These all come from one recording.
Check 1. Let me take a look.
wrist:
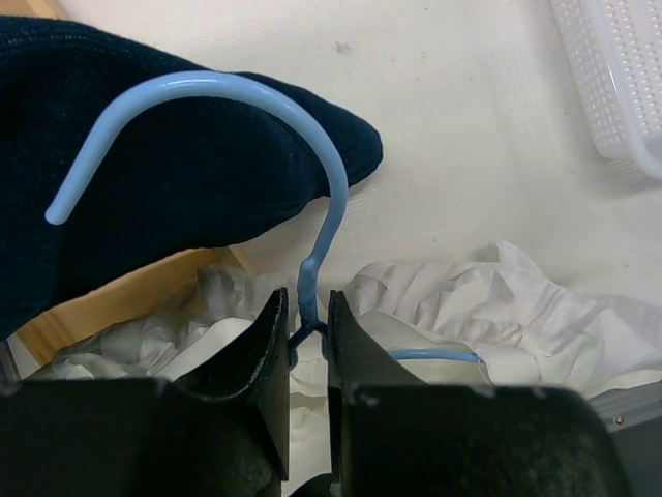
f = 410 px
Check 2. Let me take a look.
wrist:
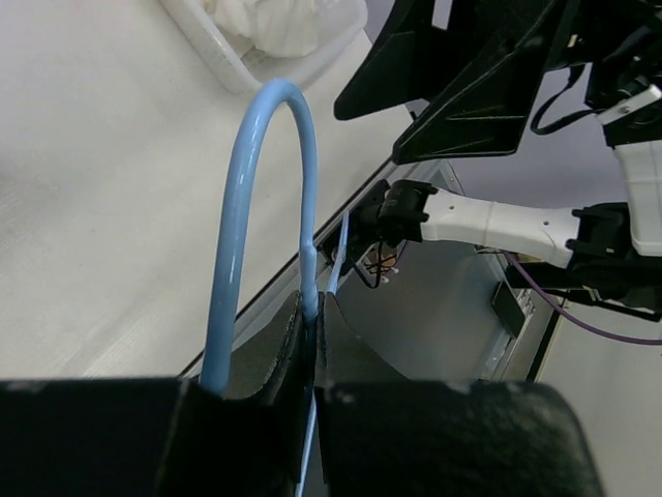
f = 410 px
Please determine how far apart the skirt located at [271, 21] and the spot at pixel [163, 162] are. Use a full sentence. The 3D distance between the skirt located at [271, 21] and the spot at pixel [163, 162] comes to 22.2 centimetres.
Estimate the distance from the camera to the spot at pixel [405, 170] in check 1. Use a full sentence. Measured from the camera, the spot at pixel [405, 170] in check 1 is 48.0 centimetres away.
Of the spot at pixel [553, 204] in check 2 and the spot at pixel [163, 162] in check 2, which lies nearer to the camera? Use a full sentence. Depth-wise, of the spot at pixel [553, 204] in check 2 and the spot at pixel [163, 162] in check 2, the nearer is the spot at pixel [163, 162] in check 2.
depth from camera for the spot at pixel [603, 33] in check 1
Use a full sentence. Measured from the camera, the spot at pixel [603, 33] in check 1 is 42.9 centimetres away.
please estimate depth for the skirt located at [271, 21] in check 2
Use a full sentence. Seen from the camera, the skirt located at [271, 21] in check 2 lies at a depth of 50.5 centimetres.
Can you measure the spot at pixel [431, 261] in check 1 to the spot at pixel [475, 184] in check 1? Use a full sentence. distance from the spot at pixel [431, 261] in check 1 to the spot at pixel [475, 184] in check 1 is roughly 10.4 centimetres
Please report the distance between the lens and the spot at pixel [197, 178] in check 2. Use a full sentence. The distance from the camera to the spot at pixel [197, 178] in check 2 is 53.9 centimetres.
